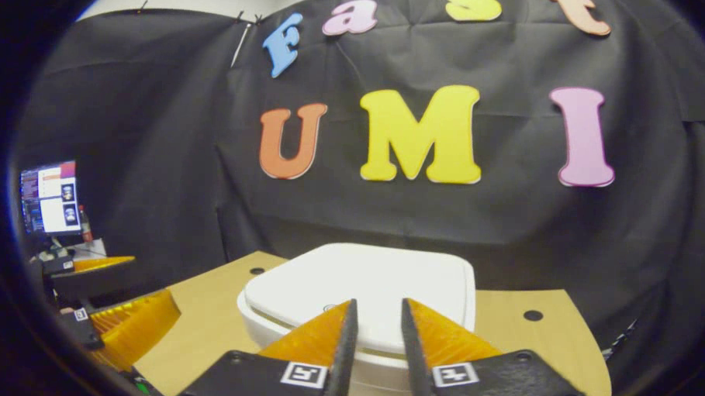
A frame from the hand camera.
Depth estimate for the spot at pixel column 273, row 251, please.
Answer:
About 958 mm from the camera.
Not the pixel distance, the real one: how far is the spot at pixel column 273, row 251 from the spot at pixel column 245, row 49?
Answer:
approx 1146 mm
Which one is closer to the lens, the spot at pixel column 373, row 323 or the spot at pixel column 311, row 18, in this image?
Answer:
It looks like the spot at pixel column 373, row 323 is nearer.
i need the depth for the spot at pixel column 364, row 369
Answer:
About 120 mm from the camera.
What distance is the spot at pixel column 255, row 84 from the camera at?
Answer:
Close to 946 mm.
What's the distance from my viewpoint to the spot at pixel column 256, row 253?
Answer:
That's 957 mm.
Find out if the spot at pixel column 245, row 49 is farther than 400 mm from the camera
Return a boolean.
Answer:
true
